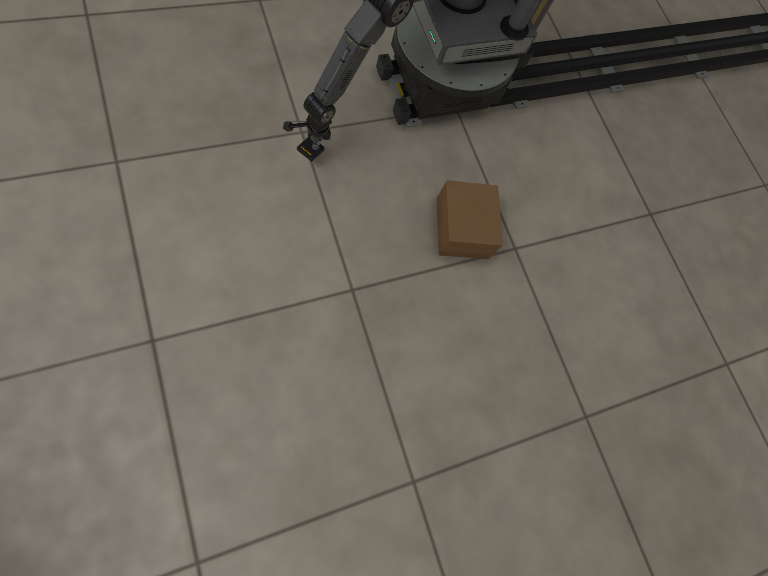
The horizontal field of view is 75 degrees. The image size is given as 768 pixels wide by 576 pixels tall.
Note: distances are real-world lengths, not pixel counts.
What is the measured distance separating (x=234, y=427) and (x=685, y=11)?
266.1 cm

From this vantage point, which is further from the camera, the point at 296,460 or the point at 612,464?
the point at 612,464

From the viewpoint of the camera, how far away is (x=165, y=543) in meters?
1.270

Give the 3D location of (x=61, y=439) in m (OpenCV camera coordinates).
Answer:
(-0.843, 0.396, 1.302)

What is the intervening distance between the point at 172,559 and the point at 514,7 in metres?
1.828

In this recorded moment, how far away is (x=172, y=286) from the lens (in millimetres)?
1483

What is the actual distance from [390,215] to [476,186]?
0.991 feet

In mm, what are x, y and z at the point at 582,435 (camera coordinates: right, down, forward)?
(625, 465, 1569)

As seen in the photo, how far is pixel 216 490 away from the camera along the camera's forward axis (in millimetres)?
1330

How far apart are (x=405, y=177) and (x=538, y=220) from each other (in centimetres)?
50.6

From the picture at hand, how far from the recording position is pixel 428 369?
1.546m

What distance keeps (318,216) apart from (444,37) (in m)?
0.657

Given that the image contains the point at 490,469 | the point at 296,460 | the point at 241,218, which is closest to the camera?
the point at 296,460

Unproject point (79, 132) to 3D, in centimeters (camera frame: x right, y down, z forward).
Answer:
(-97.0, -49.5, 158.6)

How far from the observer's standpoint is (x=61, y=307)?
140.7 centimetres

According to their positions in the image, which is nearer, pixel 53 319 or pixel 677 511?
pixel 53 319

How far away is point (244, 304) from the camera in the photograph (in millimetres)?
1505

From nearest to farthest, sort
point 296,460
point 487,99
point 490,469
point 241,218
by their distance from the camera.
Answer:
point 296,460, point 490,469, point 241,218, point 487,99

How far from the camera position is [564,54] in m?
2.097

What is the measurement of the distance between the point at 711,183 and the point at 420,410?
153.8 centimetres

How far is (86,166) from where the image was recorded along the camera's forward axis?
1.554 m

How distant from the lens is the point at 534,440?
5.036 feet

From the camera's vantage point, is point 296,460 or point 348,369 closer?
point 296,460
